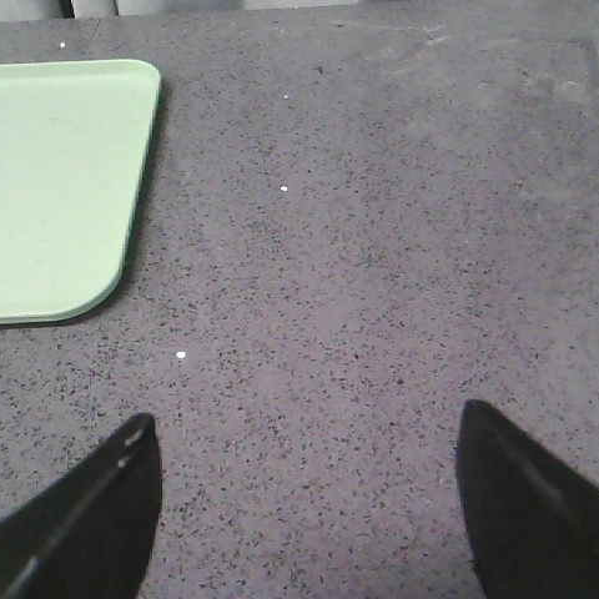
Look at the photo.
lateral offset of the green tray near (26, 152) from the gripper fingers (m)?
0.204 meters to the left

In the wrist-mounted camera's picture, how far above or below the tool's aim does the green tray appear (m)?
0.004 meters up

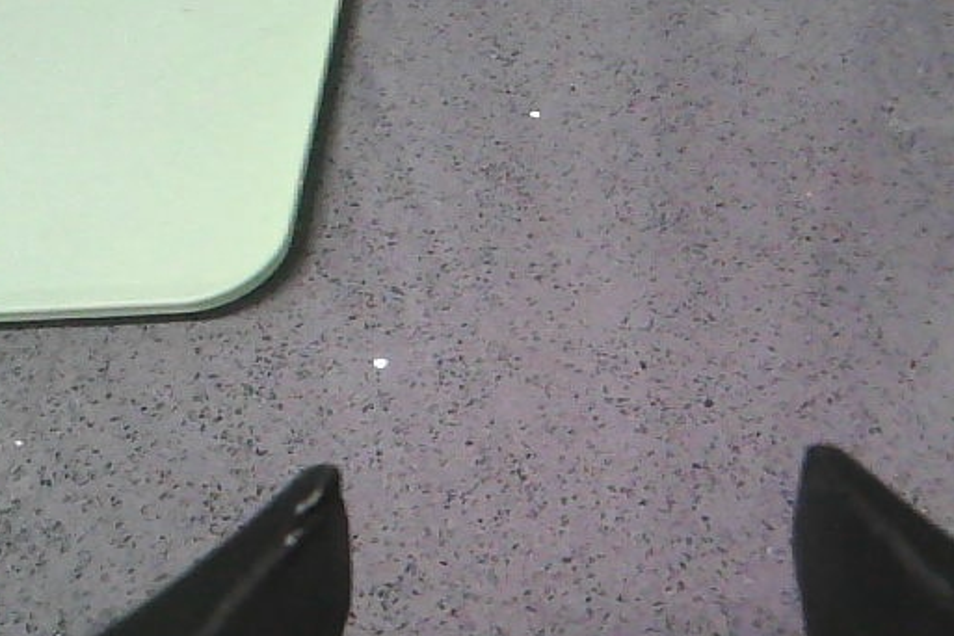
lateral offset of the green tray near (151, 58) from the gripper fingers (m)?
0.204 meters to the left

In the wrist-mounted camera's picture, how far above or below the tool's aim does the green tray appear (m)?
0.012 meters up

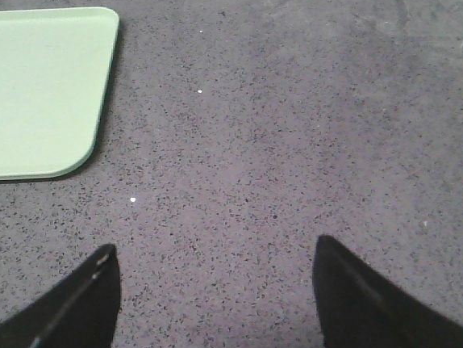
lateral offset of the green tray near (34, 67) from the gripper fingers (m)?
0.204 meters to the left

In the wrist-mounted camera's picture, how far above or below the tool's aim does the green tray appear (m)?
0.012 meters up

